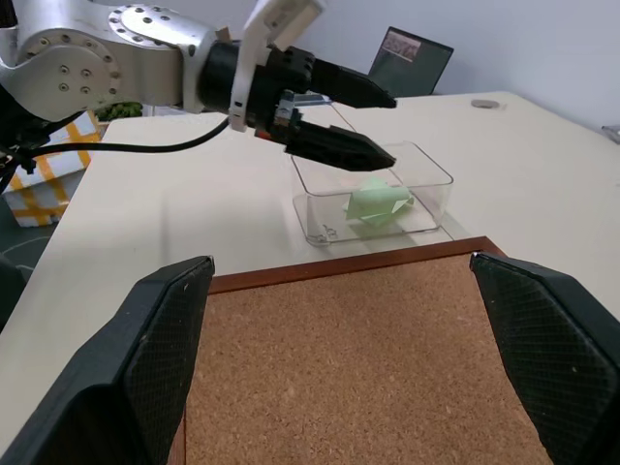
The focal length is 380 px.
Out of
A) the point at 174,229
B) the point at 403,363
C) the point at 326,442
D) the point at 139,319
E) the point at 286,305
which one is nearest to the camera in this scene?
the point at 139,319

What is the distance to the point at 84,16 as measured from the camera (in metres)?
0.227

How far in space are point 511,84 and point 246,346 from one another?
81.0 cm

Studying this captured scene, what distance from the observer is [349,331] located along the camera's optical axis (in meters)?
0.268

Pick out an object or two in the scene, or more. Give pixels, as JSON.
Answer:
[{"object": "clear box", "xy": [425, 175]}]

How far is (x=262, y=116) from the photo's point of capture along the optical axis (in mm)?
254

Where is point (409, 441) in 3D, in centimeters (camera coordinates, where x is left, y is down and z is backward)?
(-5.7, 11.3, -20.5)

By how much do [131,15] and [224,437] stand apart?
10.42 inches

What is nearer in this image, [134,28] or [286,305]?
[134,28]

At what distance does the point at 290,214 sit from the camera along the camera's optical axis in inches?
16.21

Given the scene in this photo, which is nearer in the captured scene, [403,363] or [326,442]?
[326,442]

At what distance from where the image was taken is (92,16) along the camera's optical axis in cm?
23.0

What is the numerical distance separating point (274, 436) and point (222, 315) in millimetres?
101

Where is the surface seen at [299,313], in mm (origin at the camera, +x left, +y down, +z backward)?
(3, 59, -283)

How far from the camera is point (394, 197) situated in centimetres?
39.0

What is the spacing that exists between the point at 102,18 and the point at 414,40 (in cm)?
93.9

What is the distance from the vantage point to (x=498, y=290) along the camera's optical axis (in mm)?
90

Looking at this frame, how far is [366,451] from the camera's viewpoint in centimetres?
20.1
